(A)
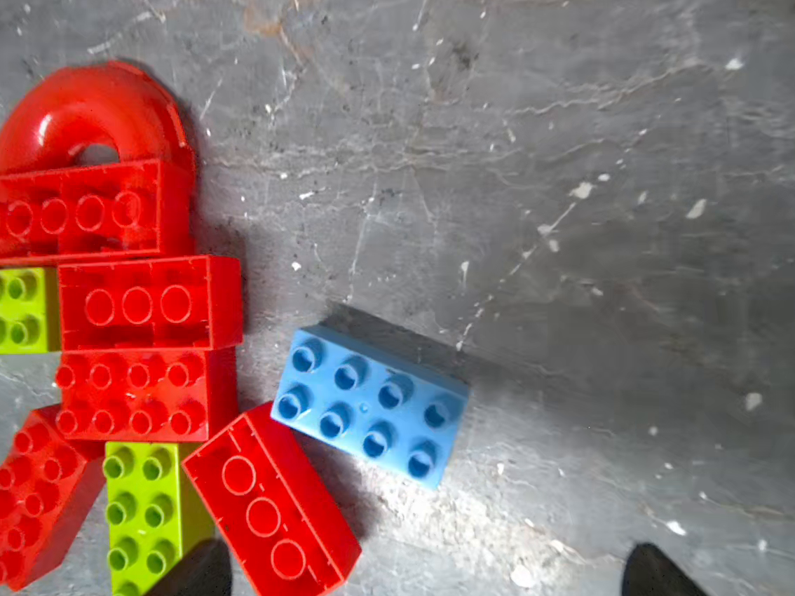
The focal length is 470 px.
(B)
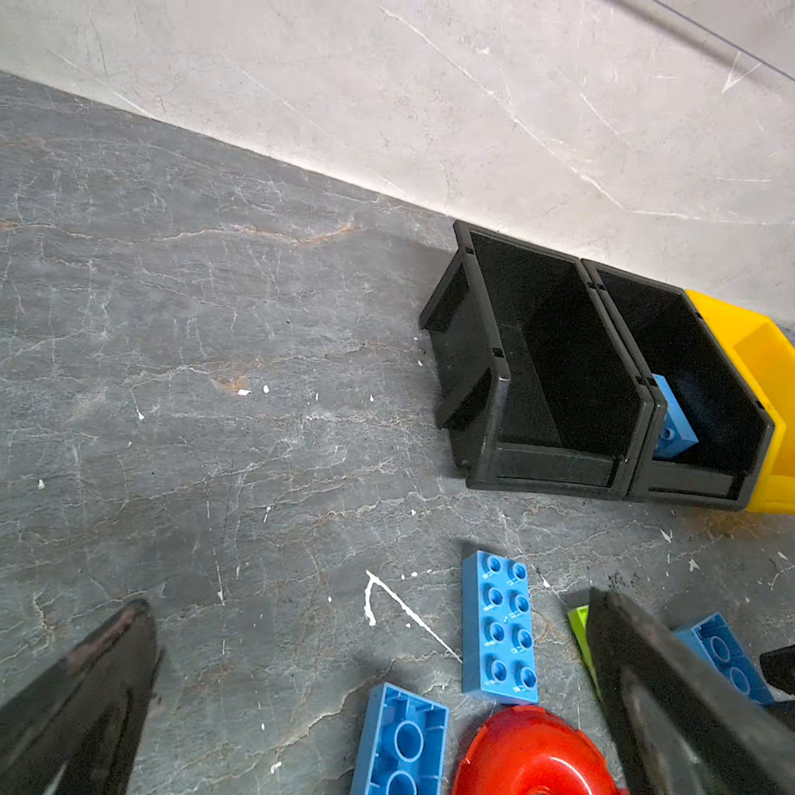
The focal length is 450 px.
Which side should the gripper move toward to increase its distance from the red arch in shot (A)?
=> Right.
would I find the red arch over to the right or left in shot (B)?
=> Right.
